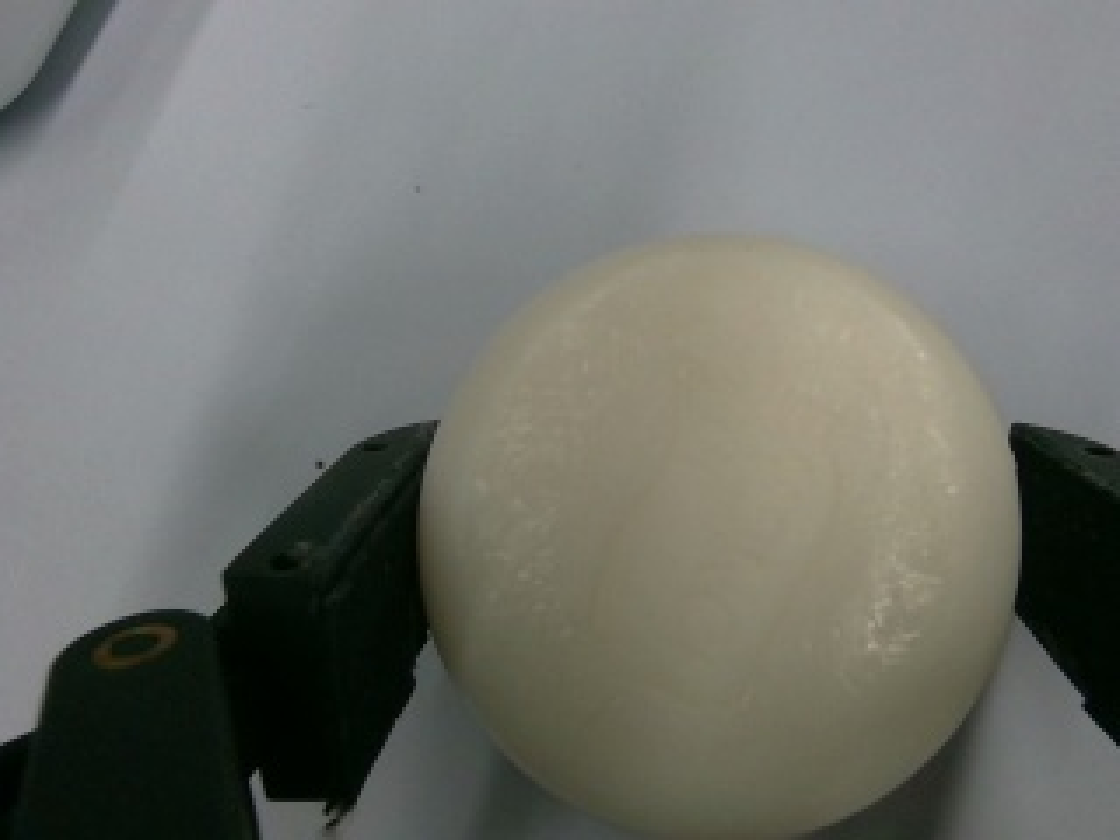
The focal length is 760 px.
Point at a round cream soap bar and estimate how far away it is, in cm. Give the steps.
Pixel: (722, 491)
Edge pixels: (421, 537), (1016, 537)
Size in the image = 1016 - 421 = 595 px
Real size ≈ 5.9 cm
Distance = focal length * real size / size in the image = 760 * 5.9 / 595 = 7.5 cm
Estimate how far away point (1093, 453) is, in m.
0.09
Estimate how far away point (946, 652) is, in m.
0.07
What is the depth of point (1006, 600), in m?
0.07
